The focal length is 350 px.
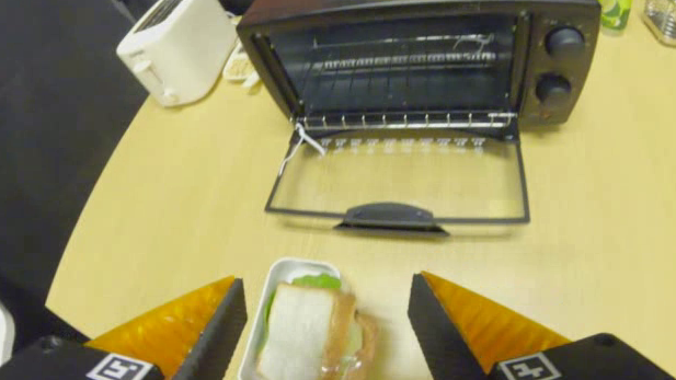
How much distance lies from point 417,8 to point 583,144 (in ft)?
0.85

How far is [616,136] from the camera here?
1.032ft

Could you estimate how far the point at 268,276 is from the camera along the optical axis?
30.6 centimetres

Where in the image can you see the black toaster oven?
(421, 30)

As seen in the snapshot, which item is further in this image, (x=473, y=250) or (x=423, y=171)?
(x=423, y=171)

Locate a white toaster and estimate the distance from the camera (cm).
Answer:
(178, 43), 44.4 cm

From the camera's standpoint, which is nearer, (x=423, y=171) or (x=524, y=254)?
(x=524, y=254)

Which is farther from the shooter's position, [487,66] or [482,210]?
[487,66]

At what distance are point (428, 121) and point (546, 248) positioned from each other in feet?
0.65

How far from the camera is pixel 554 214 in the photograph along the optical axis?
1.000 ft

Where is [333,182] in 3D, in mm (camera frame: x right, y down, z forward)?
(-5, -10, 398)

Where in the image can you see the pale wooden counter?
(662, 183)

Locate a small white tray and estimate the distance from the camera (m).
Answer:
(248, 372), 0.264 m

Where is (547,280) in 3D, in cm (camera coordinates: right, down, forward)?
(19.1, 10.4, 27.5)

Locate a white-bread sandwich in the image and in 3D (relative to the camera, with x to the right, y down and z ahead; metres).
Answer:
(311, 347), at (-0.017, 0.128, 0.223)

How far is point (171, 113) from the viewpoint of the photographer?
567 mm

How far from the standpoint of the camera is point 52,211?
64.9cm

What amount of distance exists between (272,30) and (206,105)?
0.992 feet

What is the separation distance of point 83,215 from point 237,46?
0.46 m

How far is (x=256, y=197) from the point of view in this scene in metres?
0.42

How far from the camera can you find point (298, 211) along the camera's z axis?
0.35 metres

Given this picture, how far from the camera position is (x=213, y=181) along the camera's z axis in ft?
1.48
